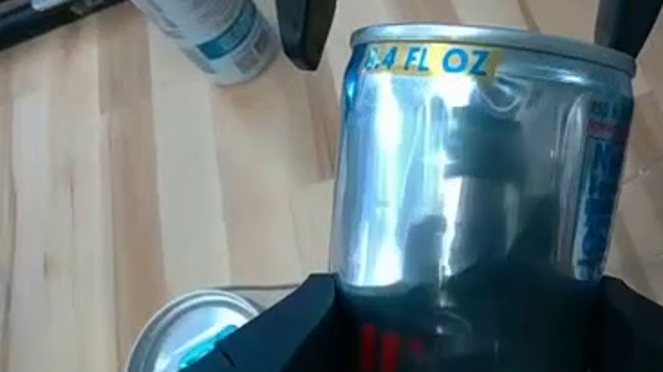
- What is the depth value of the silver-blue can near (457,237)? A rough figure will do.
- 9 cm
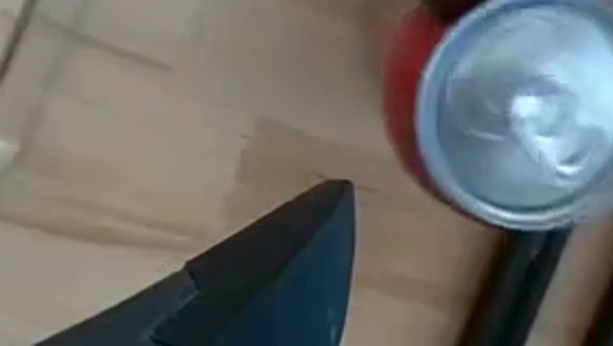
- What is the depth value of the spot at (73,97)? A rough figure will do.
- 27 cm
